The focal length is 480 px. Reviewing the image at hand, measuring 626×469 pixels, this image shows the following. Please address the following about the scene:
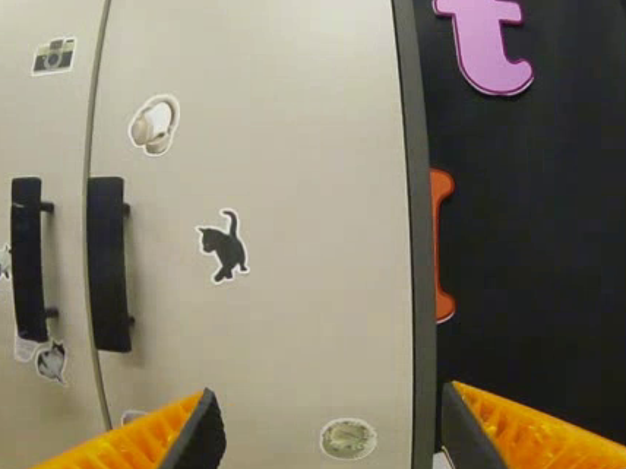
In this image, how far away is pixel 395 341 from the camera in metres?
0.33

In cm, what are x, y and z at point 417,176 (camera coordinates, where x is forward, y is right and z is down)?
(32.9, 7.6, -4.7)

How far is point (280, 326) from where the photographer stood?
0.34m

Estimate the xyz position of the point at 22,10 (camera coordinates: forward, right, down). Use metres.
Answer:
(0.375, -0.317, -0.257)

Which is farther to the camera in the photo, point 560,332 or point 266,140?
point 560,332

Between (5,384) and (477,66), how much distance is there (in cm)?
85.4

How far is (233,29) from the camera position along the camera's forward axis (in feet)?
1.12

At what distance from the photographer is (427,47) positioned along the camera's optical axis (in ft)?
2.42

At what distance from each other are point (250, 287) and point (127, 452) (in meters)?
0.23

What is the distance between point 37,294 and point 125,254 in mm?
84

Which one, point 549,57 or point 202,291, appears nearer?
point 202,291

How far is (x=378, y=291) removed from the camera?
332 millimetres

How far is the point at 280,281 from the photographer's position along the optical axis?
336mm

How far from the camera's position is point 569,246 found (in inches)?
28.20

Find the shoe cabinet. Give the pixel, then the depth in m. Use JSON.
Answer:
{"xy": [262, 262], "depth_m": 0.337}

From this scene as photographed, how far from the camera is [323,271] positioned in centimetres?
33.4

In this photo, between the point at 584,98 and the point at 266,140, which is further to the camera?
the point at 584,98

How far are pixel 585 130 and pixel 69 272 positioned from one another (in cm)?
80.0
